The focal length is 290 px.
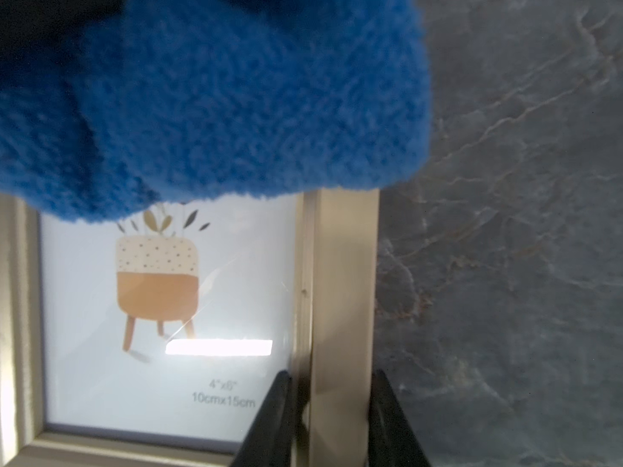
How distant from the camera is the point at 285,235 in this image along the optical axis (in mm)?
99

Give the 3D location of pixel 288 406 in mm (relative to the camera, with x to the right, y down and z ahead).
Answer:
(-6, 44, 80)

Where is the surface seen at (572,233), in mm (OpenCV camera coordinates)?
(84, 0, 89)

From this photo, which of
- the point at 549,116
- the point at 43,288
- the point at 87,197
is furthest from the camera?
the point at 43,288

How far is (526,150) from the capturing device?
3.52 inches

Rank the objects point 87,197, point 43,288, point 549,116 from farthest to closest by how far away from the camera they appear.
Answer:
point 43,288 > point 549,116 > point 87,197

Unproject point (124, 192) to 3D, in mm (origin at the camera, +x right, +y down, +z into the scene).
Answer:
(-42, -9, 66)

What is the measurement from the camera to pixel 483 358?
95 millimetres

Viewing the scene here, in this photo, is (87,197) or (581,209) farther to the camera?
(581,209)

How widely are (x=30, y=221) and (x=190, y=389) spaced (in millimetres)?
80

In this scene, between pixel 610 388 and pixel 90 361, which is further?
pixel 90 361

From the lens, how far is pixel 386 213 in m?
0.10

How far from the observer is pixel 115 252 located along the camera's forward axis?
0.10m

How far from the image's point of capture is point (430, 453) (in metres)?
0.10

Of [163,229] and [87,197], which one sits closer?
[87,197]

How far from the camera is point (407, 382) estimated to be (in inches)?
3.93

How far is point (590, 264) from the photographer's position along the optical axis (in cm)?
8.8

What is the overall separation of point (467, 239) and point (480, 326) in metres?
0.03

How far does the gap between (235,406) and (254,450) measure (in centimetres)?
4.7

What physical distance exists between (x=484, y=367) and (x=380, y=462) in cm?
4.9

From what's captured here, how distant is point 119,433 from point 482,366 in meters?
0.14

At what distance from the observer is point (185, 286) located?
105mm

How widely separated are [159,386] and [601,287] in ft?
0.51
